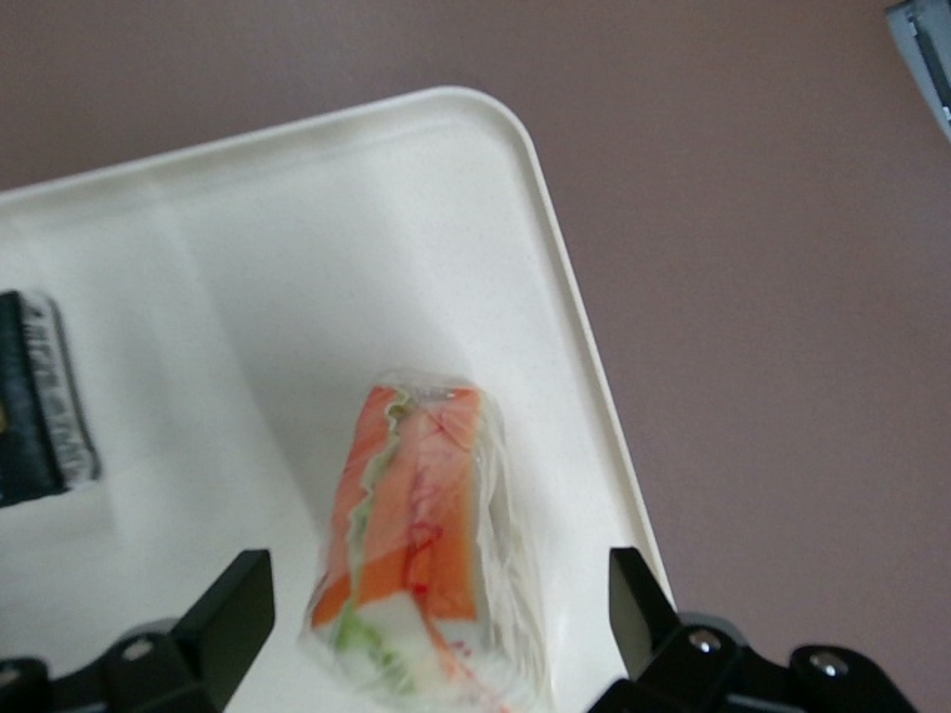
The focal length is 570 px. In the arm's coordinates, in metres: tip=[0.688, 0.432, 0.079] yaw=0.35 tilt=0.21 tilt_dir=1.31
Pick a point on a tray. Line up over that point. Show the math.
Tray: at (239, 281)
Going straight down, the gripper lands at: (446, 553)
Gap right in the image ≈ -0.078 m
Gap up in the image ≈ 0.088 m
Image right, in the arm's axes = (cos(yaw), sin(yaw)) = (cos(0.35), sin(0.35)) = (0.939, 0.343)
Image up, in the arm's axes = (-sin(yaw), cos(yaw)) = (-0.343, 0.939)
Move = gap right * image right + gap up * image up = -0.078 * (0.939, 0.343) + 0.088 * (-0.343, 0.939) = (-0.103, 0.056) m
Target = tip + move = (0.688, 0.432) + (-0.103, 0.056) = (0.585, 0.488) m
Distance to move = sqrt((-0.103)^2 + 0.056^2) = 0.117 m
Already lined up (within 0.02 m)? 0.117 >= 0.02, so no
